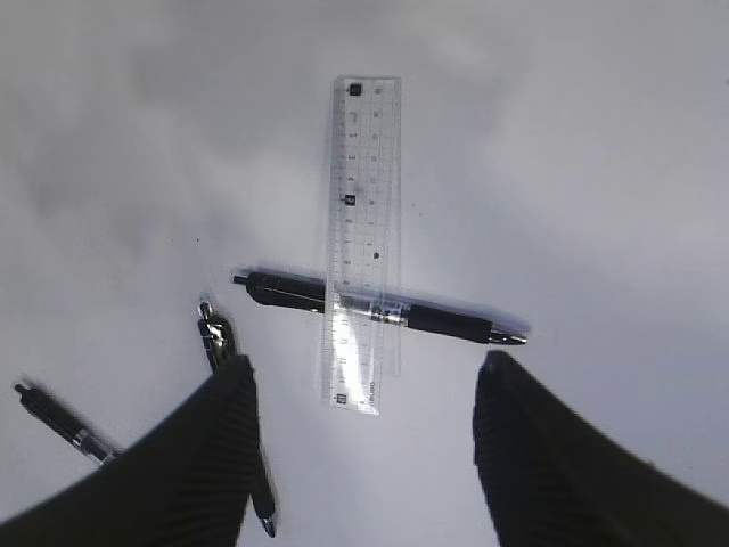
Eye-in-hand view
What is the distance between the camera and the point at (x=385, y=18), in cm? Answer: 24.0
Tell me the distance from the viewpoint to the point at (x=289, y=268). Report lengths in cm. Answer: 28.7
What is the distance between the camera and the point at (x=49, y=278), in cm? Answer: 33.5
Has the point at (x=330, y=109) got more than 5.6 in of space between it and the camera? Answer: Yes
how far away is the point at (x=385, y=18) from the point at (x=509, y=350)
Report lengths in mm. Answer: 160
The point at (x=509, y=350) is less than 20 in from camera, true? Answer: Yes
